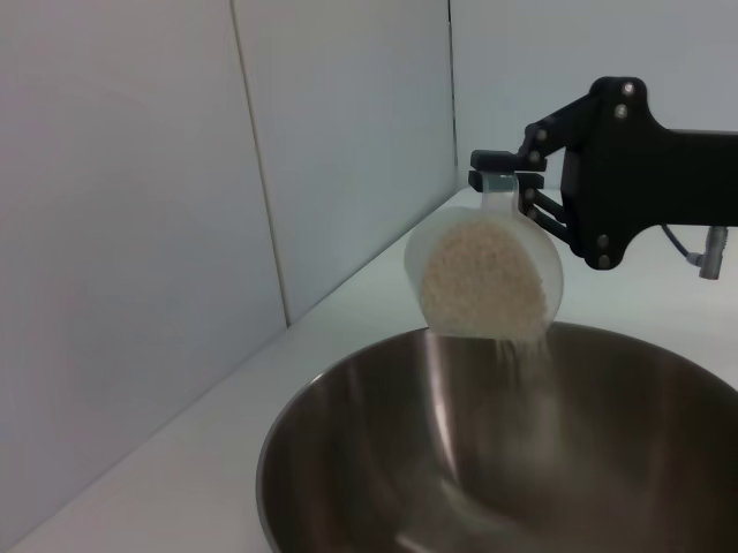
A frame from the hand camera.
What's the 3D distance the spot at (381, 353) to the spot at (129, 67)?

Estimated: 230 mm.

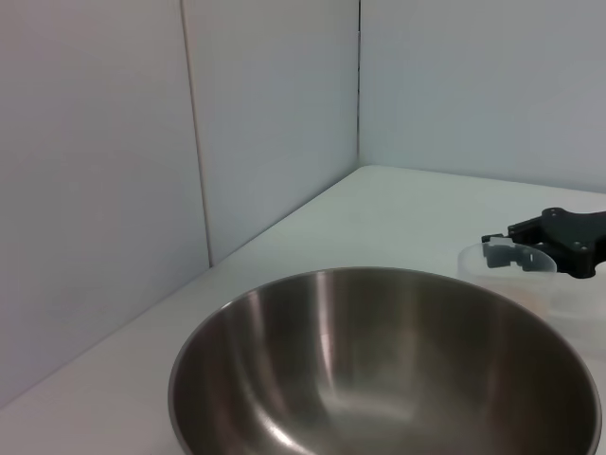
What's the 3D distance the bowl located at (388, 364) to the spot at (433, 400)?

Estimated: 39 mm.

